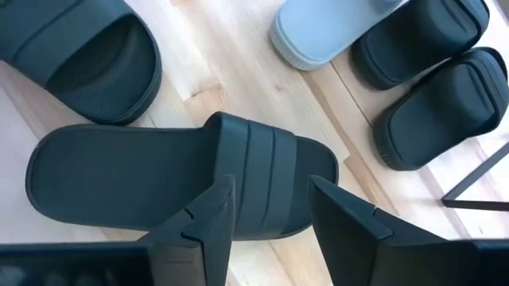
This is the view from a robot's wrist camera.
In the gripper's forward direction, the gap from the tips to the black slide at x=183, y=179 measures 10.1 centimetres.
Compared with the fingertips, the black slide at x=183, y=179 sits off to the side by 7.1 centimetres left.
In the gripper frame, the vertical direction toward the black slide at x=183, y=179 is down.
